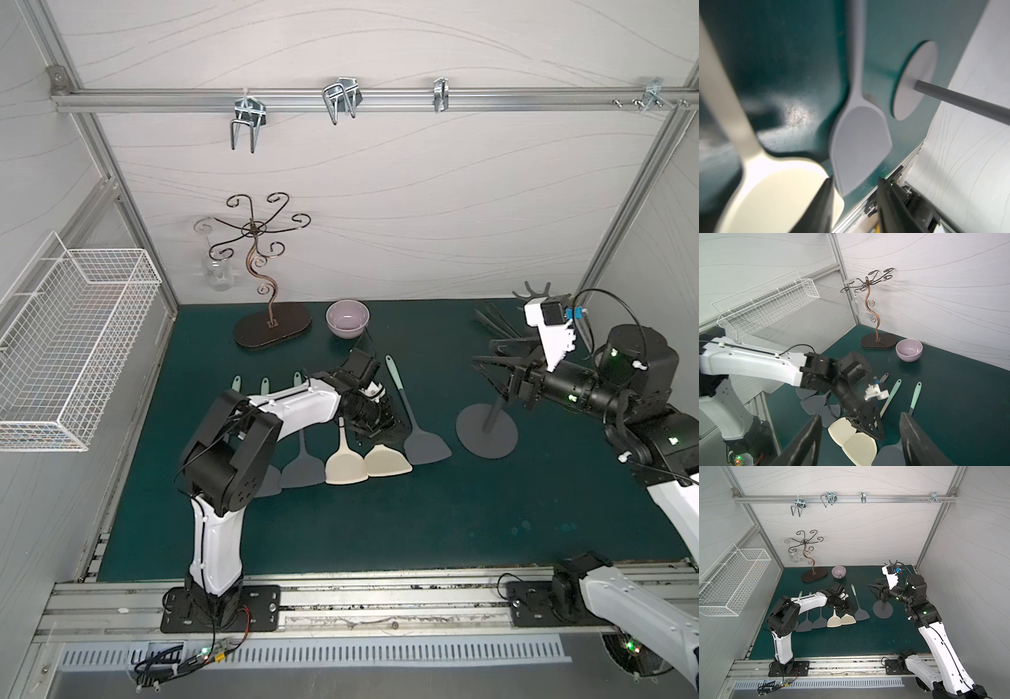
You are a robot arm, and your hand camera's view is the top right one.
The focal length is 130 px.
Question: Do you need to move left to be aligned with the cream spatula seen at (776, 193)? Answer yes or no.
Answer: yes

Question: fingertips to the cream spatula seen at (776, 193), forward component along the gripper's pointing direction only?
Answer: 1.3 cm

